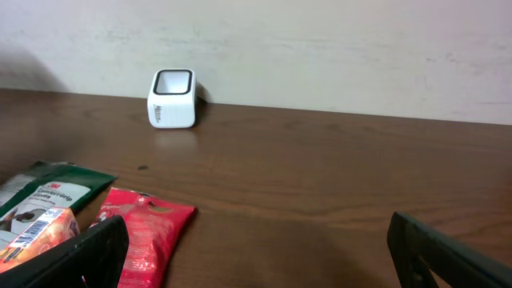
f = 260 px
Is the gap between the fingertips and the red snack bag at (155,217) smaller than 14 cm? nope
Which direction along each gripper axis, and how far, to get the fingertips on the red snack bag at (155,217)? 10.4 cm to the left, 11.4 cm down and 14.3 cm forward
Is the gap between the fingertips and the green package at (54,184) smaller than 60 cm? yep
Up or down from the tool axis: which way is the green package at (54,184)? down
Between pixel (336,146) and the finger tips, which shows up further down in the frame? the finger tips
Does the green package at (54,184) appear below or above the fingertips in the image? above
